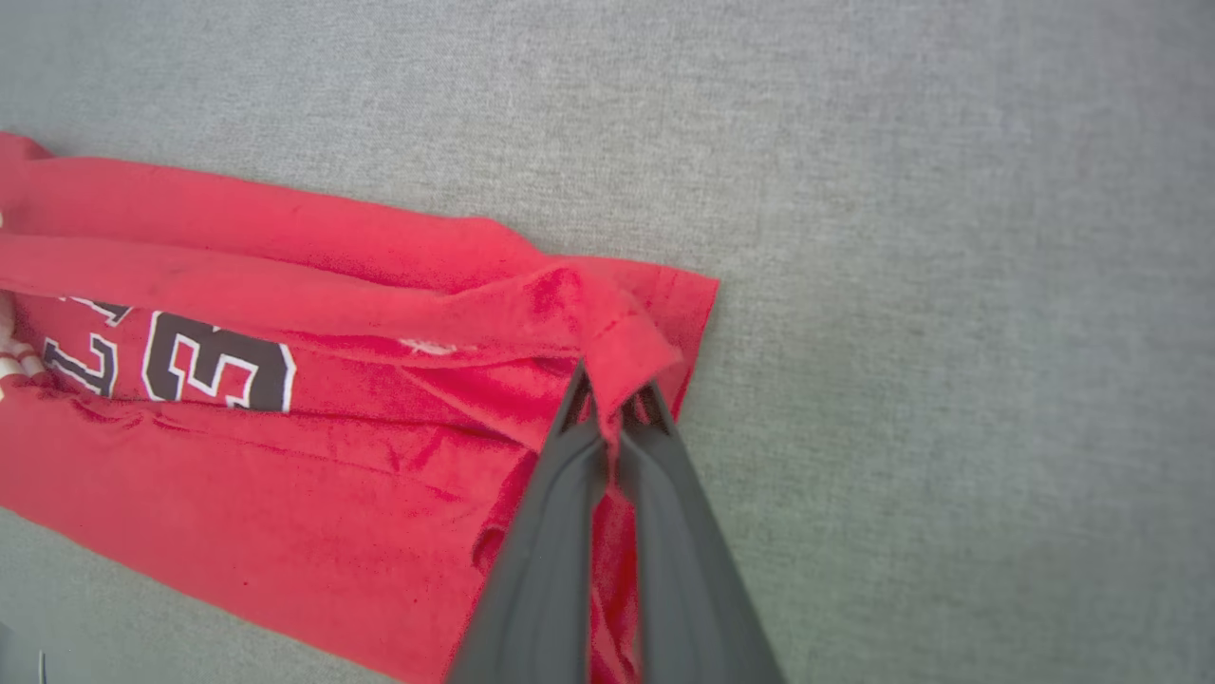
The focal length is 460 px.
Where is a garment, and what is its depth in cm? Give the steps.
Location: (309, 350)
Edge pixels: (251, 620), (360, 202)
Size in pixels = √((360 - 251)² + (620 - 202)²) = 432 px
Physical size ≈ 15.9 cm
Distance from the camera = focal length × physical size / size in pixels = 460 × 15.9 / 432 = 16.9 cm
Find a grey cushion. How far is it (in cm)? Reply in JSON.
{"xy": [925, 164], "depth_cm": 13.4}
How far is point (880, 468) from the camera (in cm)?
12.5
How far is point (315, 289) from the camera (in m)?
0.154
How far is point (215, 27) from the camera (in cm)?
22.0
